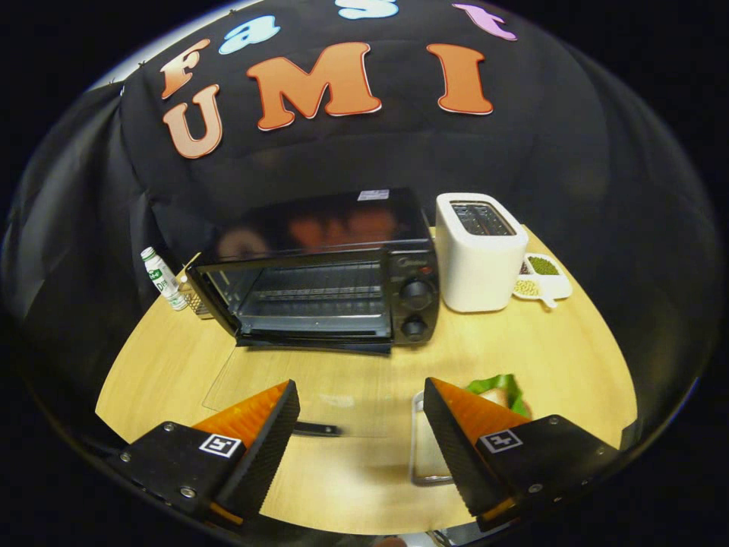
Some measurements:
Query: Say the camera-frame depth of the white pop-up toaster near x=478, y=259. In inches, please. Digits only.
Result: 12.5
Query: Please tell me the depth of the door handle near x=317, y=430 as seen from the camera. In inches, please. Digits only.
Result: 9.3
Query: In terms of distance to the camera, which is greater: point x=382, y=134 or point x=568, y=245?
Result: point x=568, y=245
